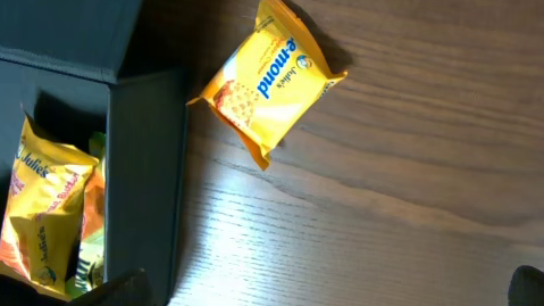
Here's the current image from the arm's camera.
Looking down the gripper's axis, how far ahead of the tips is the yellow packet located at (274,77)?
Still 12.9 centimeters.
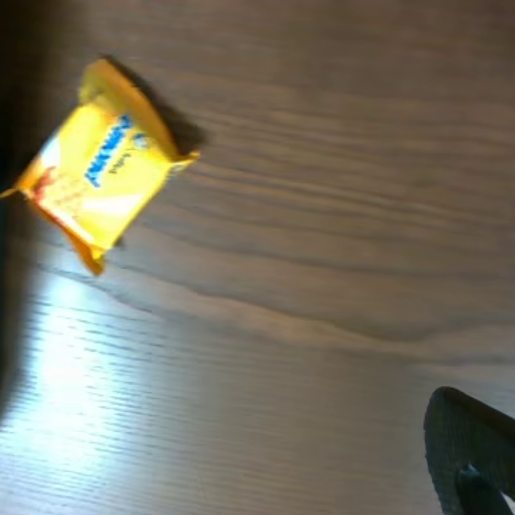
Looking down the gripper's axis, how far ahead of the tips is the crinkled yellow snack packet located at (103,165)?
Still 13.1 centimeters.
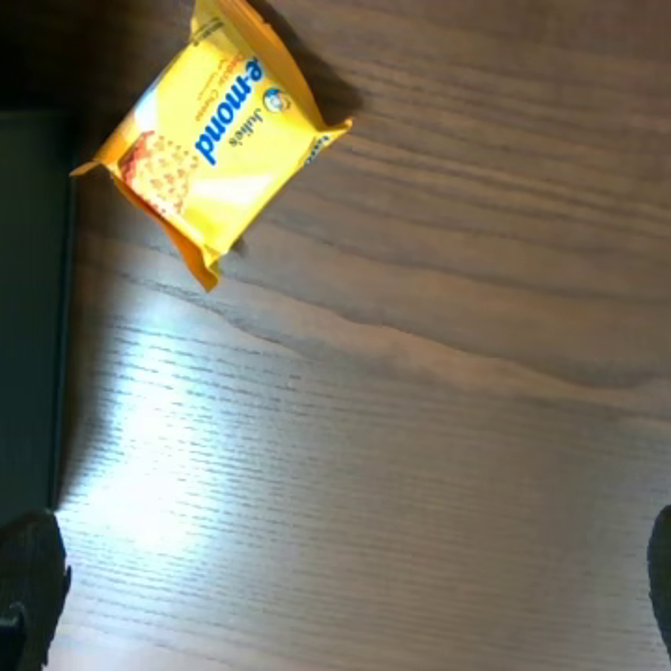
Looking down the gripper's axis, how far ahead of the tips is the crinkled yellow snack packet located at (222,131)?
Still 12.5 centimeters.
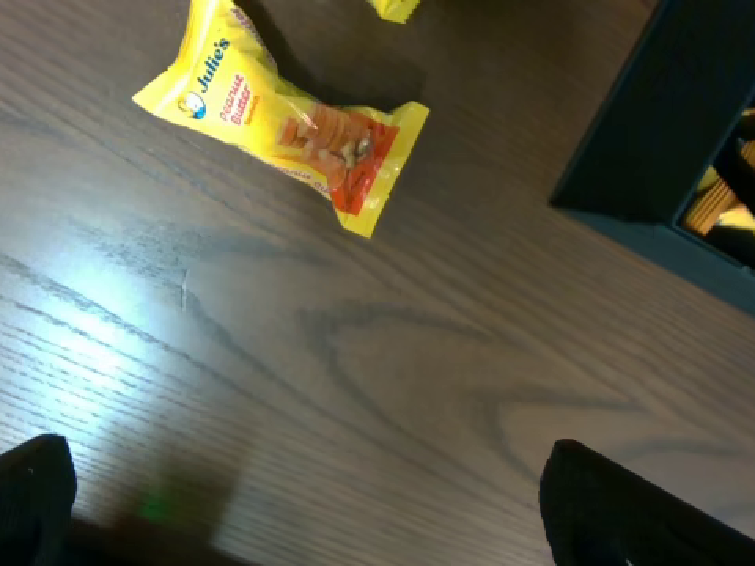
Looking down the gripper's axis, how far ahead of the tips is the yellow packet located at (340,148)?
Still 15.2 centimeters.
